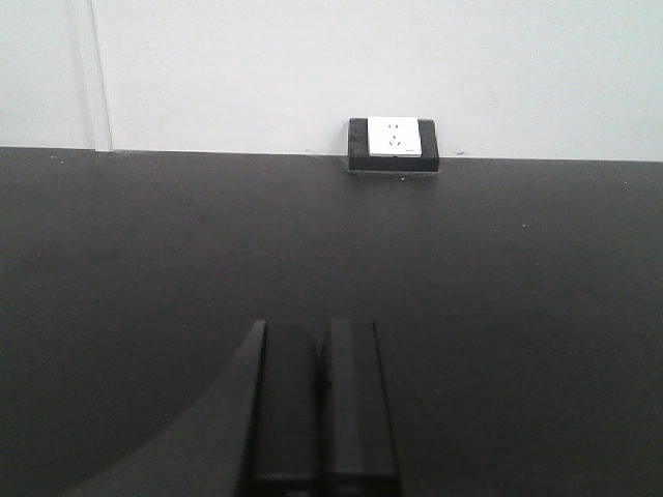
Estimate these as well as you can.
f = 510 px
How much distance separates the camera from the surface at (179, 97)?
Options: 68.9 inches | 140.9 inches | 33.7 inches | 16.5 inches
33.7 inches
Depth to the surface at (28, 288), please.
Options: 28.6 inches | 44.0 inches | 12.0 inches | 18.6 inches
18.6 inches
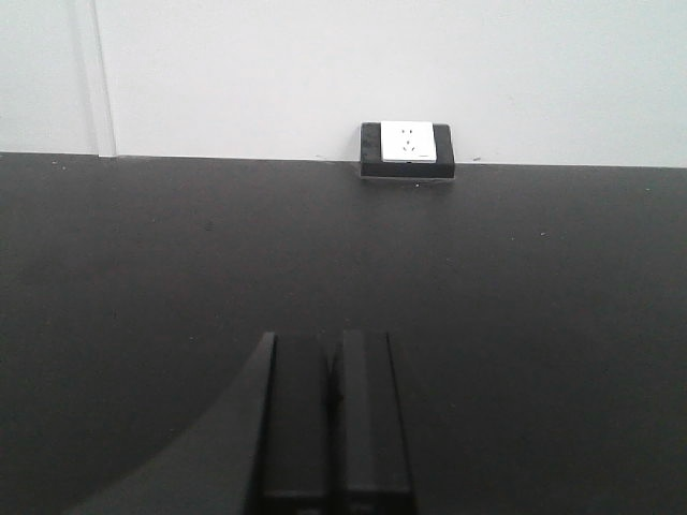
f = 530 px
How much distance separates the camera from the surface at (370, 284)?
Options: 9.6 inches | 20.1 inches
20.1 inches
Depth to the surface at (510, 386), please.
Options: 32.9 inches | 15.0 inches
15.0 inches
